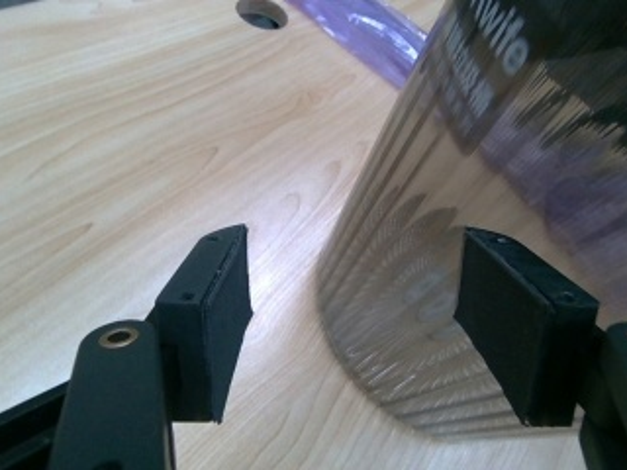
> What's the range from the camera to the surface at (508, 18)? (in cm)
9.8 cm
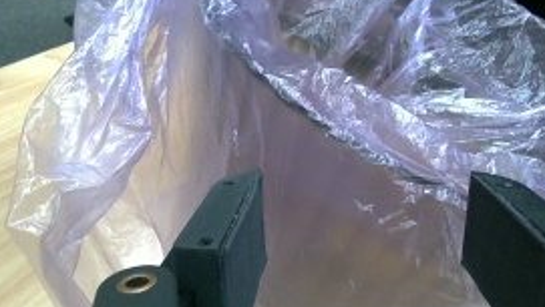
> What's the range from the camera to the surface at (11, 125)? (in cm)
42.5 cm
